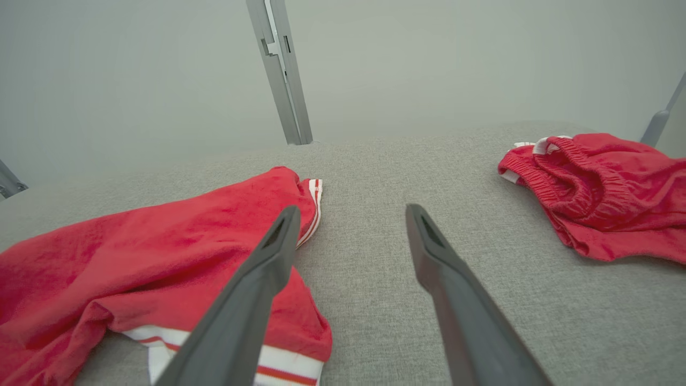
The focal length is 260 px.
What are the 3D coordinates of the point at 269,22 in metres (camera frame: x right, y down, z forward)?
(-0.158, -0.381, 0.578)

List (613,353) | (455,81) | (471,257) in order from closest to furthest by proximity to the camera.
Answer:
(613,353)
(471,257)
(455,81)

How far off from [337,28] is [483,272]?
0.585m

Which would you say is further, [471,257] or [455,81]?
[455,81]

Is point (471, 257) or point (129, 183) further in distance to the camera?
point (129, 183)

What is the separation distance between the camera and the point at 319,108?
689mm

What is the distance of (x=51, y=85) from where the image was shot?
65.8 cm

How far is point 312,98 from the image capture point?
0.676 m

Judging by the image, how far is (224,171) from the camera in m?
0.379

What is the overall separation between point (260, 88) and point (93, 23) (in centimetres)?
40.4

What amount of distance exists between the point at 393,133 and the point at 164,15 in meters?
0.608

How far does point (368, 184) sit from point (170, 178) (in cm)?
29.4

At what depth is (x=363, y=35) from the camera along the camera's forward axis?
58.6cm

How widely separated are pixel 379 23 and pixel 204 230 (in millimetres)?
571

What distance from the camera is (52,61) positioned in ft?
2.043

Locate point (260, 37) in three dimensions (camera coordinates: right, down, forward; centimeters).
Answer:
(-18.3, -35.6, 59.4)

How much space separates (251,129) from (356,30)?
1.213 feet

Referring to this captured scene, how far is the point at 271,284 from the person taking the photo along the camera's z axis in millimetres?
80

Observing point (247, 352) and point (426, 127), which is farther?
point (426, 127)

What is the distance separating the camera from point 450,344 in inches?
2.60

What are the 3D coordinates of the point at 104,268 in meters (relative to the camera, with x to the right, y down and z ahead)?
(-0.171, 0.054, 0.186)

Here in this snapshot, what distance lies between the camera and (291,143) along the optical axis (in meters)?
0.752

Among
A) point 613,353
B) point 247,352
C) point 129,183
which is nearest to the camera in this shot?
point 247,352
